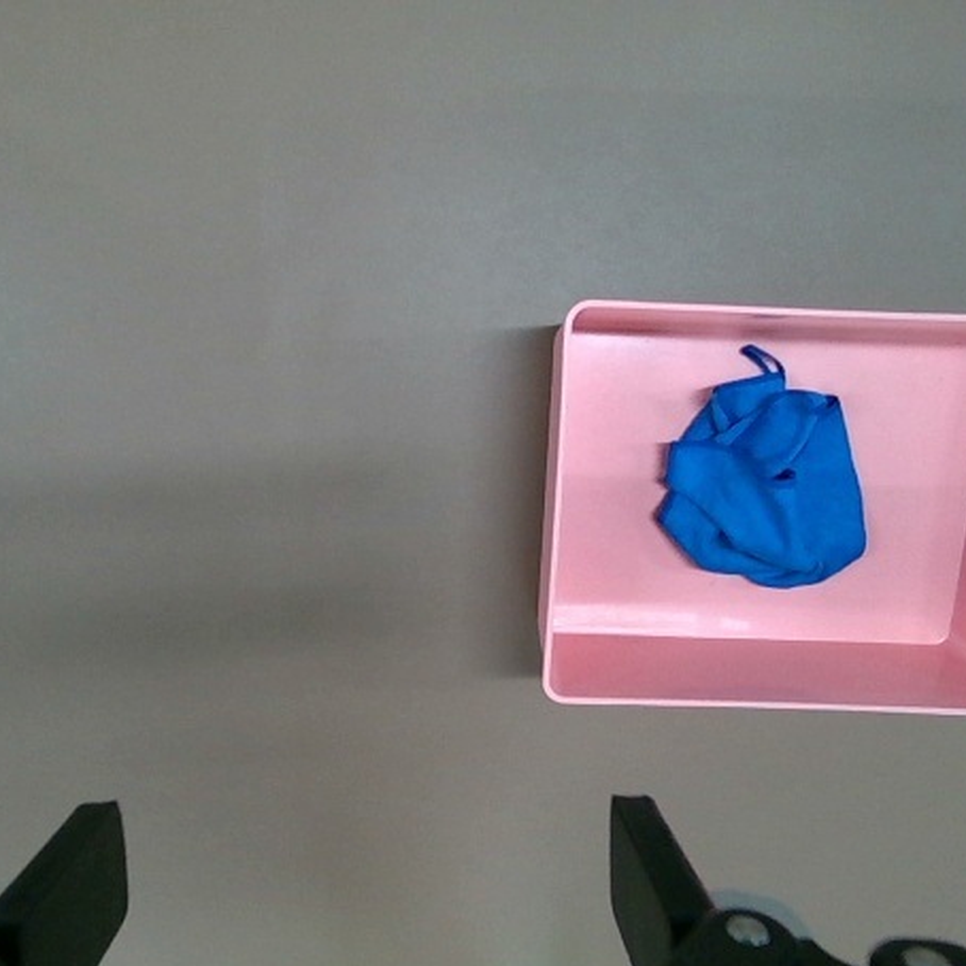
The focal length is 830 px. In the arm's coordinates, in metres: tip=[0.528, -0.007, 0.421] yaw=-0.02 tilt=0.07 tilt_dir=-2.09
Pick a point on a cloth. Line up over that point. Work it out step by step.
Cloth: pixel (764, 490)
Going straight down, the gripper lands at: (421, 490)
Gap right in the picture ≈ 0.226 m
Gap up in the picture ≈ 0.006 m
Picture right, in the arm's axes = (cos(yaw), sin(yaw)) = (cos(-0.02), sin(-0.02)) = (1.000, -0.020)
Picture up, in the arm's axes = (-sin(yaw), cos(yaw)) = (0.020, 1.000)
Move = gap right × picture right + gap up × picture up = 0.226 × (1.000, -0.020) + 0.006 × (0.020, 1.000) = (0.226, 0.001) m
New position = tip + move = (0.528, -0.007) + (0.226, 0.001) = (0.754, -0.006) m
Distance to move = √(0.226² + 0.001²) = 0.226 m
Lined up already (within 0.02 m)? 0.226 ≥ 0.02, so no
